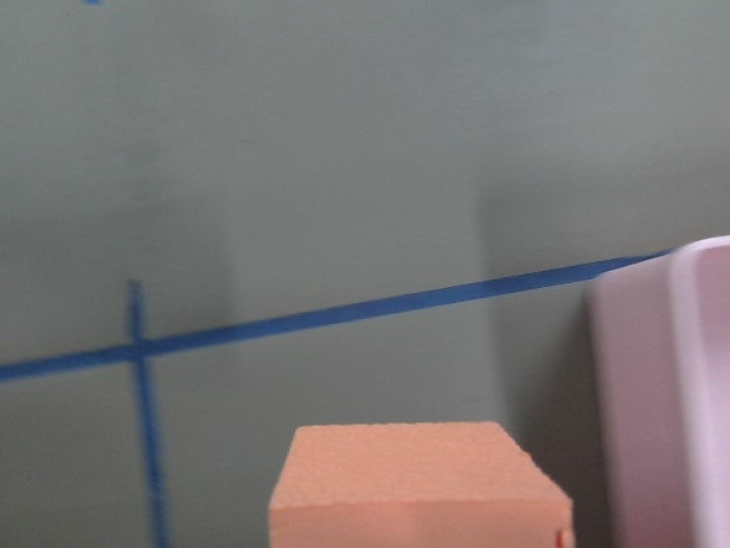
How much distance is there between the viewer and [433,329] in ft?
1.142

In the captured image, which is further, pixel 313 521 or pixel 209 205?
pixel 209 205

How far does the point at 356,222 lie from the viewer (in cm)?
34.8

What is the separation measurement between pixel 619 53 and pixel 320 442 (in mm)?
338

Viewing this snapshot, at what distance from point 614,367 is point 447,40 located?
225 mm

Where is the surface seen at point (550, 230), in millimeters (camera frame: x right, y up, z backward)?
(116, 27, -357)

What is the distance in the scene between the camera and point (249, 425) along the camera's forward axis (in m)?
0.337

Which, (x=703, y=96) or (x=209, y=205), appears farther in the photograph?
(x=703, y=96)

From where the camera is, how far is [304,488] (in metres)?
0.124

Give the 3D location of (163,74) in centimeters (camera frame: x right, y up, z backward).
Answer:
(-12.1, 12.0, -34.4)

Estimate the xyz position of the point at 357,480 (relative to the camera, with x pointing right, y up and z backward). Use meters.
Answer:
(-0.002, -0.046, -0.126)

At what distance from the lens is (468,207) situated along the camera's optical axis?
0.354 m

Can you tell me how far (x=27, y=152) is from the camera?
0.336 m

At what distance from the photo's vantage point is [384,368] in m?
0.344

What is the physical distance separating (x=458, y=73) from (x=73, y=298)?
269 mm

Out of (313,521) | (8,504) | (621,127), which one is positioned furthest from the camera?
(621,127)

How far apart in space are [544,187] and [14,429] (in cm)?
34.6

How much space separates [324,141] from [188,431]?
19.0 centimetres

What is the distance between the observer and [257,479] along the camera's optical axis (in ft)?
1.102

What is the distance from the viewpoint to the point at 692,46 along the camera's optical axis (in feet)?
1.222

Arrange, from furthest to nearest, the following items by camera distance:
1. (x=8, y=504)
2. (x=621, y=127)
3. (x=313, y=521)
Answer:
(x=621, y=127) → (x=8, y=504) → (x=313, y=521)

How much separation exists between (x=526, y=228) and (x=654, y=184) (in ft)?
0.294

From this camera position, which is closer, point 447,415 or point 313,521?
point 313,521
